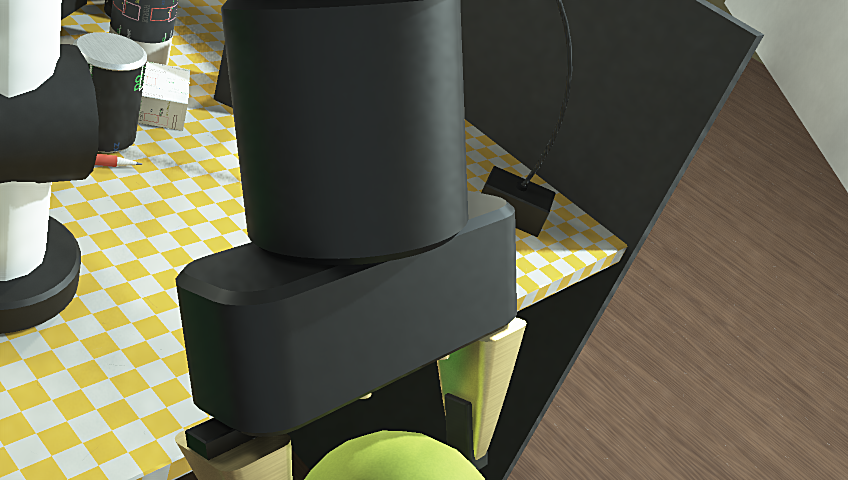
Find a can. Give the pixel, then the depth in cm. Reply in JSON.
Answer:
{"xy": [115, 86], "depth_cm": 91.8}

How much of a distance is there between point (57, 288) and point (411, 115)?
0.598 m

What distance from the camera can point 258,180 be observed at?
0.814 ft

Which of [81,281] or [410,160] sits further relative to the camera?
[81,281]

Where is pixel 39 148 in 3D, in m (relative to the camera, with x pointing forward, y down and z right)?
(0.658, -0.067, -0.283)

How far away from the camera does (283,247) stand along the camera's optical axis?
24.9 centimetres

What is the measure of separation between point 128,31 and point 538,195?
0.541m

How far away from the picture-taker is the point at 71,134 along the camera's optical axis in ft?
2.191

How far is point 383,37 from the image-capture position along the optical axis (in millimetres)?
228

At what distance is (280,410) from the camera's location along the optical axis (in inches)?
9.48

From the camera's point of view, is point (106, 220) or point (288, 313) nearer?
point (288, 313)

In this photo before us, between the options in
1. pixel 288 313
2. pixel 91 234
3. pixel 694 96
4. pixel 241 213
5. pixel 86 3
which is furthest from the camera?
pixel 86 3

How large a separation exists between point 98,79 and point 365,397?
2.445 feet

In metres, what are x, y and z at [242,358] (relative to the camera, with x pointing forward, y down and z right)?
(0.235, 0.031, -0.048)

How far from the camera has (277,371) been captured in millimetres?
237

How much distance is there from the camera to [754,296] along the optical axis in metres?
2.885

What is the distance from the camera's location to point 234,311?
0.231 meters

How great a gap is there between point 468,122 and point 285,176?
1068mm
